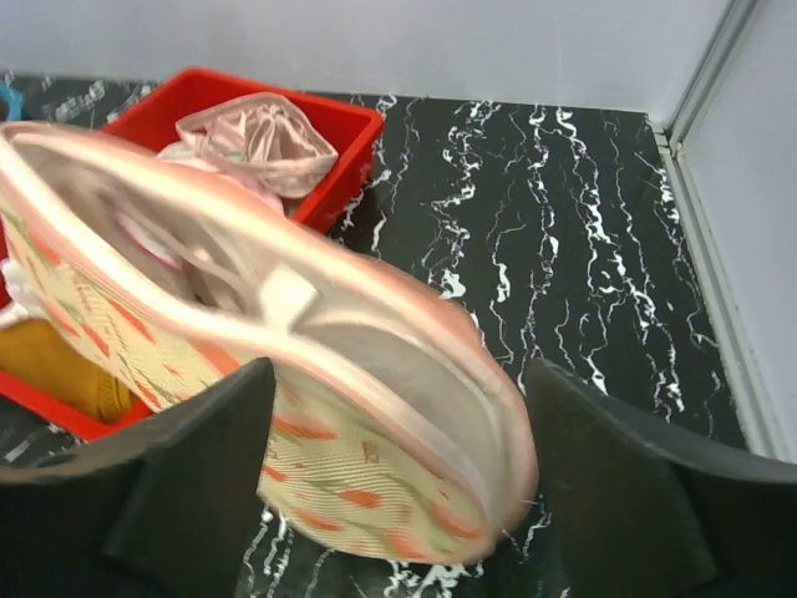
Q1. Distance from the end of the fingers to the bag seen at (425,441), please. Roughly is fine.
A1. about 0.03 m

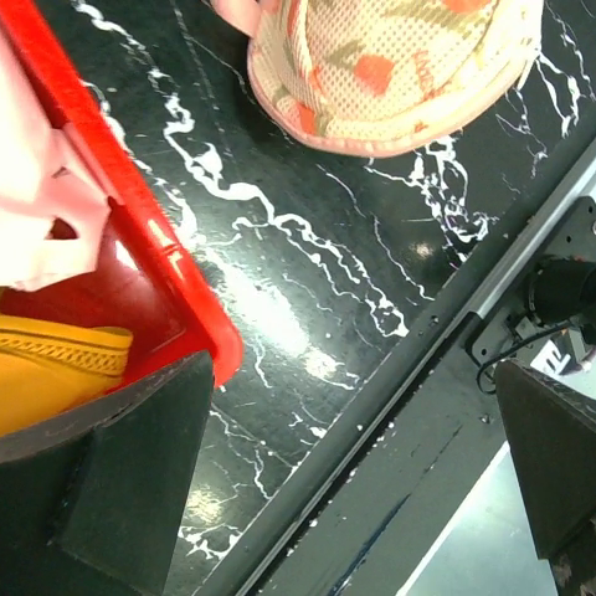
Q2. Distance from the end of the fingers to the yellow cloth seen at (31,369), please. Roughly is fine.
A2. about 0.20 m

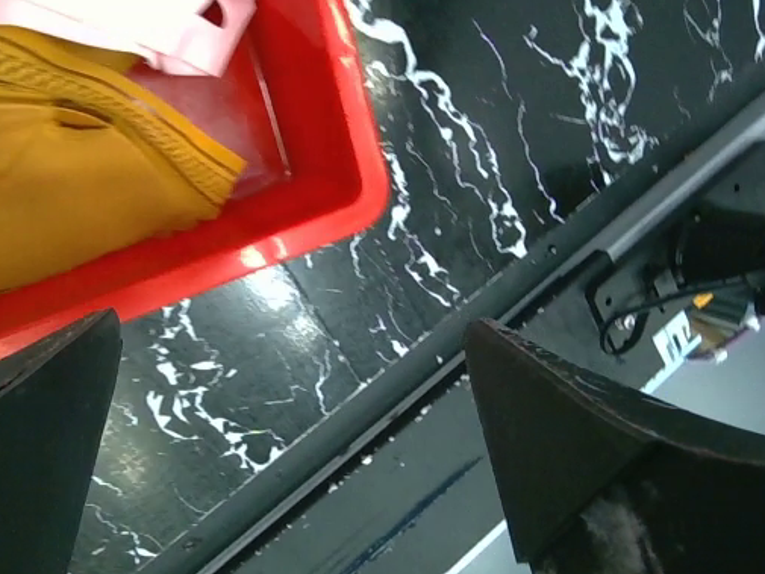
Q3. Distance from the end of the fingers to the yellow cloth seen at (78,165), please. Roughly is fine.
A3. about 0.15 m

